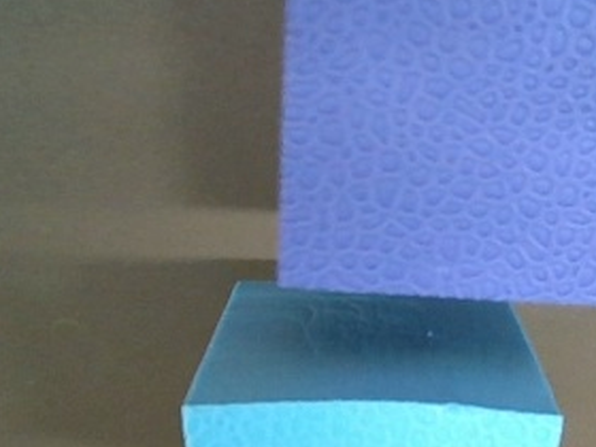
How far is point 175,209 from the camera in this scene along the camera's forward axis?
0.200 metres

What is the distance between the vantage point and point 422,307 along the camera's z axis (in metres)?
0.172

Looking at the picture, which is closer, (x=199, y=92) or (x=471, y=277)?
(x=471, y=277)

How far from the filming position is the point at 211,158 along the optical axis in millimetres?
194

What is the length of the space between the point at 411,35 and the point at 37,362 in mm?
144

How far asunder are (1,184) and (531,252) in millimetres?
128

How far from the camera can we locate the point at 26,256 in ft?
0.683

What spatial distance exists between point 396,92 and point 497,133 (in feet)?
0.053

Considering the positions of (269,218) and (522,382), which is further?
(269,218)

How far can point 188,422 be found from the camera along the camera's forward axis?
13.5cm

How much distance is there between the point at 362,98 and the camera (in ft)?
0.403

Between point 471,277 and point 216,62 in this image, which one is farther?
point 216,62

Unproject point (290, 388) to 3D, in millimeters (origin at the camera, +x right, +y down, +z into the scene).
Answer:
(-1, 27, 138)

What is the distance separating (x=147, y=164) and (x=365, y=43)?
0.291ft

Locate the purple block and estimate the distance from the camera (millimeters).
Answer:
[484,103], 121 millimeters

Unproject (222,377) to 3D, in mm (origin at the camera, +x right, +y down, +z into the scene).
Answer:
(-12, 26, 143)

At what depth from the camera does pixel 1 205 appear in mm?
203

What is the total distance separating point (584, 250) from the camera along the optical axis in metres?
0.127
